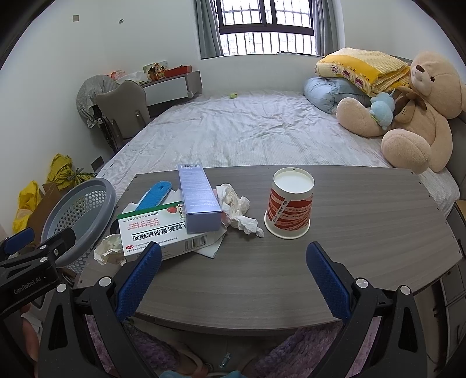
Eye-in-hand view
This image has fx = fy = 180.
Is the lilac carton near <198, 200> more than 10 cm in width? (yes/no)
no
please estimate depth for the lilac carton near <198, 200>
Give it in centimetres. A rough figure will do.
23
From where the camera stands, is the crumpled tissue near <237, 210> or the bed near <247, 130> closer?
crumpled tissue
Tell me the distance from the viewpoint to the grey wooden table near <363, 232>. Give it in centimetres. A rough figure will do.
23
